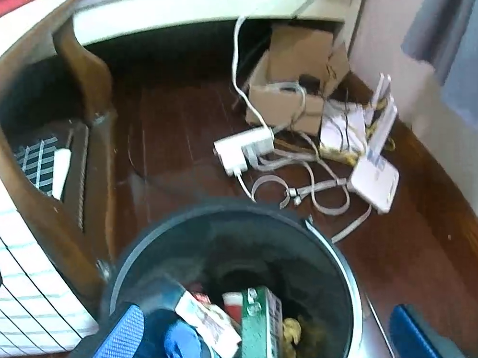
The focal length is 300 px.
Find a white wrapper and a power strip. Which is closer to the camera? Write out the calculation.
White wrapper: at (210, 321), depth ≈ 38.1 cm
Power strip: at (246, 149), depth ≈ 64.4 cm
Compare the depths: 38.1 < 64.4
Closer: white wrapper
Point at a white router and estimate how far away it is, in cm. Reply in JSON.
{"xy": [378, 180], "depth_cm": 64.4}
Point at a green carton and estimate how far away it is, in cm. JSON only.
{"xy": [260, 338], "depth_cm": 35.7}
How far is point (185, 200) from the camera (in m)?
0.61
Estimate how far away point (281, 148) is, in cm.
71.2
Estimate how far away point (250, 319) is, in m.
0.38
